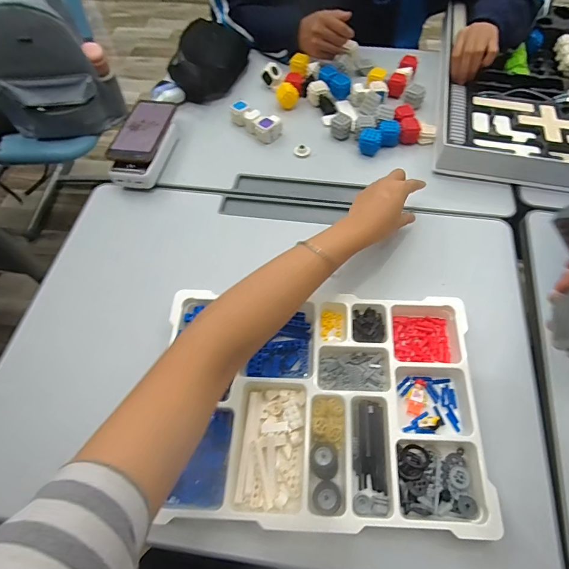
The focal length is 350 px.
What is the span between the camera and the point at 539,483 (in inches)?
14.24

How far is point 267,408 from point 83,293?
36.8 cm

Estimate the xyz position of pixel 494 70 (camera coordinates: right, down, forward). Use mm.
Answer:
(408, -409, 675)

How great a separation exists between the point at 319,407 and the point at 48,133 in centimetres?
122.5

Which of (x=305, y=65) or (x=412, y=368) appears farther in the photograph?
(x=305, y=65)

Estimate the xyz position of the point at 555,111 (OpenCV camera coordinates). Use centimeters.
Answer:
(47.5, -30.0, 59.8)

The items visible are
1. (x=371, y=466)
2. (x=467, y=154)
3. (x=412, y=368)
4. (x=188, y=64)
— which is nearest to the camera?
(x=371, y=466)

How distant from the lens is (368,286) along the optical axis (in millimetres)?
499

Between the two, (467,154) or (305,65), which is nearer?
(467,154)

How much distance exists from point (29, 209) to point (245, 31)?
1.170 metres

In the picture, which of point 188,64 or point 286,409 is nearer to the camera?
point 286,409

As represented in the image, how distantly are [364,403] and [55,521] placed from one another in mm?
296

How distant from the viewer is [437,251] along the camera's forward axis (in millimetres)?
521

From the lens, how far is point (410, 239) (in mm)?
530

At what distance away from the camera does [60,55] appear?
1.017 meters

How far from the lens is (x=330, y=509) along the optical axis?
33.4 centimetres

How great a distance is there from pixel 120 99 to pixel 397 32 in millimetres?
830

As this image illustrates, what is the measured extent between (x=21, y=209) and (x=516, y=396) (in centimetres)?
173.7

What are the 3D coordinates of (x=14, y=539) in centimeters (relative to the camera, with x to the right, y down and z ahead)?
(-13.8, 13.2, 18.1)

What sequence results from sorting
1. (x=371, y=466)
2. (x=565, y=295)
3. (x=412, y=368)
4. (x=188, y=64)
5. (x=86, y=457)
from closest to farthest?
(x=86, y=457), (x=565, y=295), (x=371, y=466), (x=412, y=368), (x=188, y=64)

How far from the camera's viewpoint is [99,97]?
1.089 m

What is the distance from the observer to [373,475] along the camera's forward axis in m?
0.366

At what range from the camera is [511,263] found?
496 millimetres
